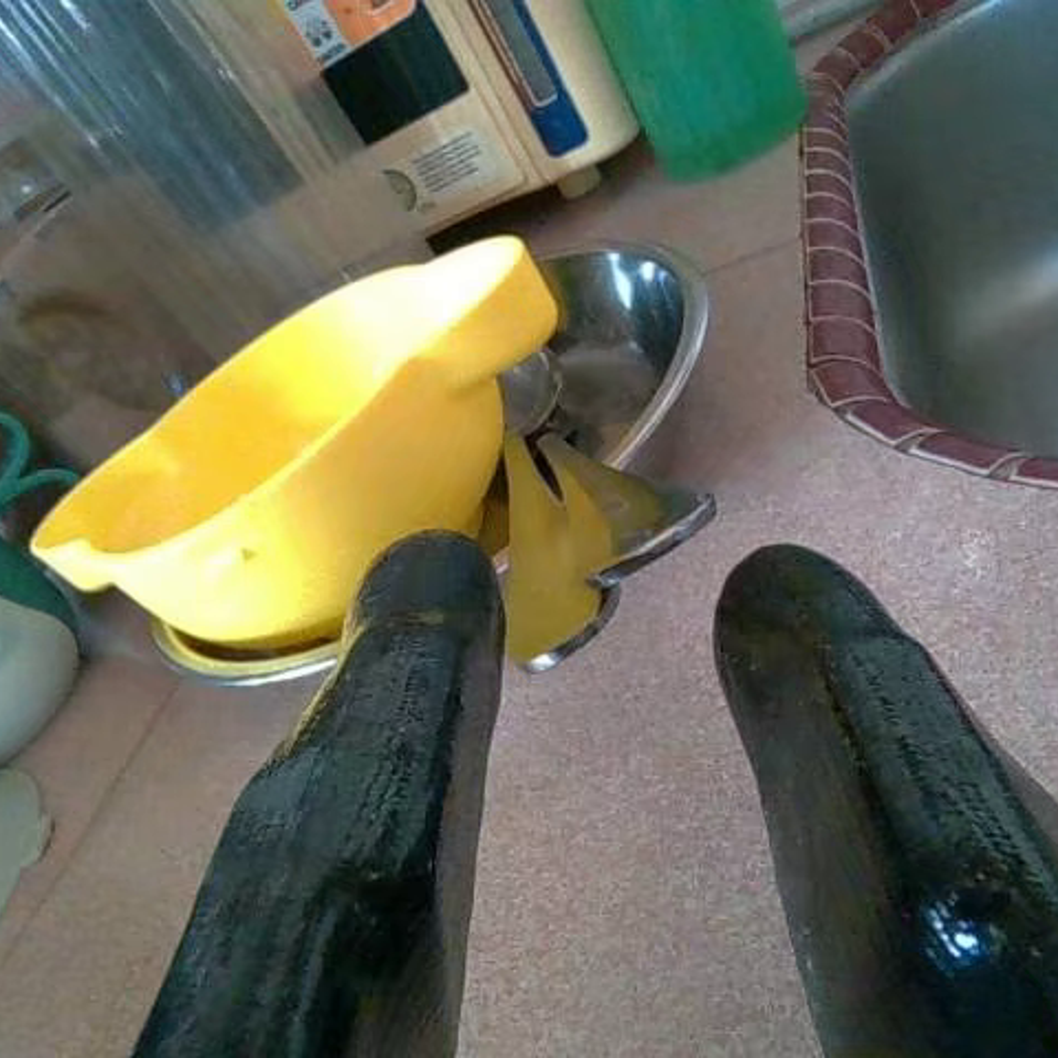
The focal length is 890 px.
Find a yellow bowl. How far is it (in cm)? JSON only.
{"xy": [344, 435], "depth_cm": 17.0}
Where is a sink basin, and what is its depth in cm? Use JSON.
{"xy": [1030, 166], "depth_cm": 37.4}
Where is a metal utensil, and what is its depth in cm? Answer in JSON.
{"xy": [644, 516], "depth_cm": 16.5}
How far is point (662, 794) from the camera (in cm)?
14.6
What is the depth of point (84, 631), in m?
0.291
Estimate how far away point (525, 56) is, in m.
0.316
